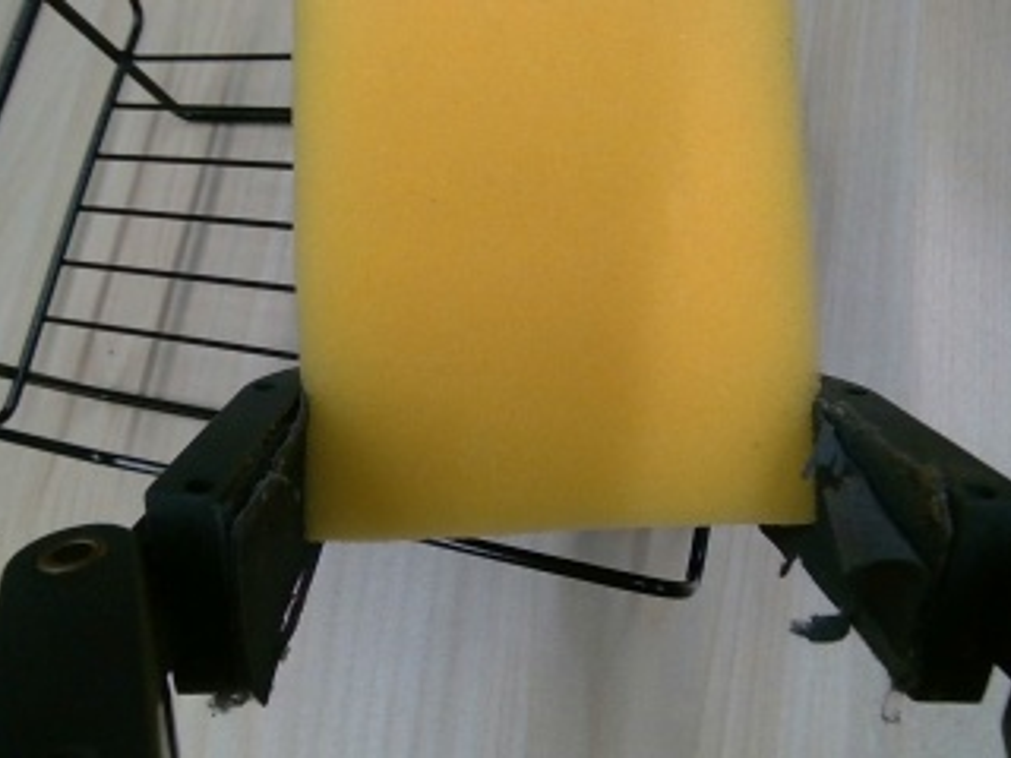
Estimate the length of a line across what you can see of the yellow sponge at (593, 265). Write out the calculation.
Actual span ~ 6.5 cm
Edge pixels: (298, 270), (807, 263)
Span in pixels = sqrt((807 - 298)**2 + (270 - 263)**2) = 509 px
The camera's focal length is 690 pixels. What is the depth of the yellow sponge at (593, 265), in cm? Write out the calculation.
Depth = focal length * actual span / span in pixels = 690 * 6.5 / 509 = 8.8 cm
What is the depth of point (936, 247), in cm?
18.0
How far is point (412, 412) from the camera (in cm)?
8.5
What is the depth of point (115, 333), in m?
0.237
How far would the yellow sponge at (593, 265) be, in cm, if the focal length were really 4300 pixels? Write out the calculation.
Depth = focal length * actual span / span in pixels = 4300 * 6.5 / 509 = 54.9 cm
